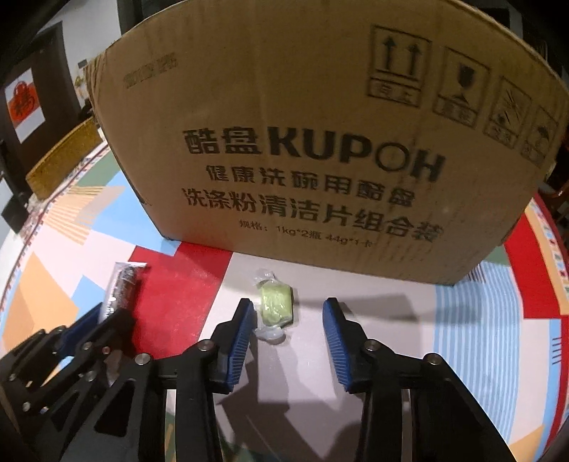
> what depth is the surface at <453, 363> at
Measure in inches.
3.7 inches.
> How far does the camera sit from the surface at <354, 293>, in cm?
13.0 centimeters.
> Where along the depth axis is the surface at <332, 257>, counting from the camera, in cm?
12.6 centimeters.
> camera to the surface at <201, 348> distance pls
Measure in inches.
2.9 inches.
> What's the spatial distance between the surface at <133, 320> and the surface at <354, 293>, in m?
0.153 meters.
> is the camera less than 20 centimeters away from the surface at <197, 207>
Yes.
